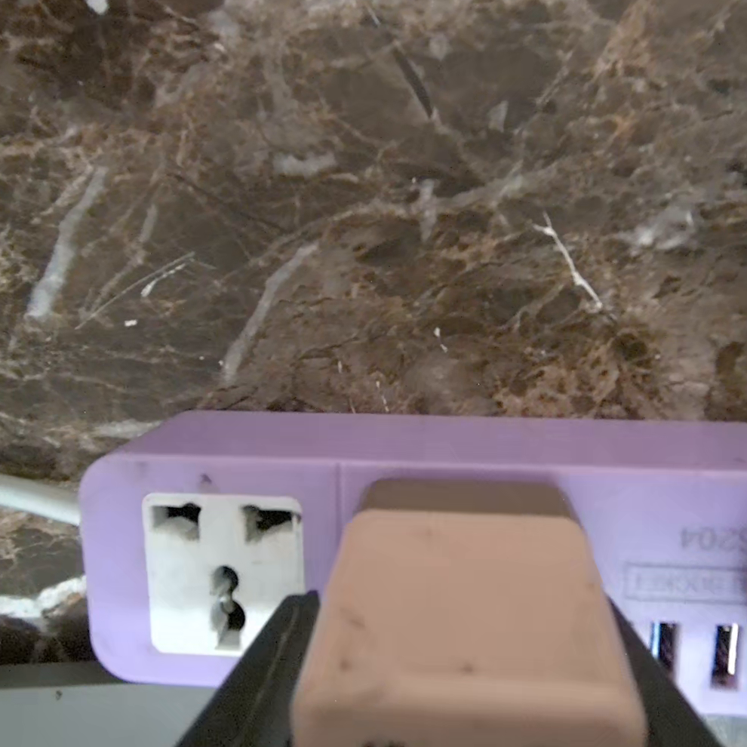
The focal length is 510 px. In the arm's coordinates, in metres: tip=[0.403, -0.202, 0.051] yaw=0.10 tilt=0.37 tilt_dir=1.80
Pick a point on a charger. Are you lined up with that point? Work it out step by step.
Charger: pixel (465, 660)
Spot straight below the gripper: (449, 523)
Error right in the picture ≈ 0.005 m
Error up in the picture ≈ 0.019 m, ignoring height (the point only appears below the landing spot because of the viewpoint)
Picture right, in the arm's axes = (cos(yaw), sin(yaw)) = (cos(0.10), sin(0.10)) = (0.995, 0.100)
Picture up, in the arm's axes = (-sin(yaw), cos(yaw)) = (-0.100, 0.995)
Move = error right * picture right + error up * picture up = 0.005 * (0.995, 0.100) + 0.019 * (-0.100, 0.995) = (0.003, 0.019) m
Target = tip + move = (0.403, -0.202) + (0.003, 0.019) = (0.406, -0.183) m
Distance to move = sqrt(0.003^2 + 0.019^2) = 0.019 m
Lined up (within 0.02 m)? 0.019 < 0.02, so yes
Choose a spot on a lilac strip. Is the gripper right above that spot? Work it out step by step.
Lilac strip: pixel (705, 480)
Spot straight below the gripper: (449, 523)
Error right in the picture ≈ 0.051 m
Error up in the picture ≈ 0.024 m
Picture right, in the arm's axes = (cos(yaw), sin(yaw)) = (cos(0.10), sin(0.10)) = (0.995, 0.100)
Picture up, in the arm's axes = (-sin(yaw), cos(yaw)) = (-0.100, 0.995)
Move = error right * picture right + error up * picture up = 0.051 * (0.995, 0.100) + 0.024 * (-0.100, 0.995) = (0.048, 0.029) m
Target = tip + move = (0.403, -0.202) + (0.048, 0.029) = (0.451, -0.173) m
Distance to move = sqrt(0.048^2 + 0.029^2) = 0.056 m
Lined up (within 0.02 m)? 0.056 >= 0.02, so no
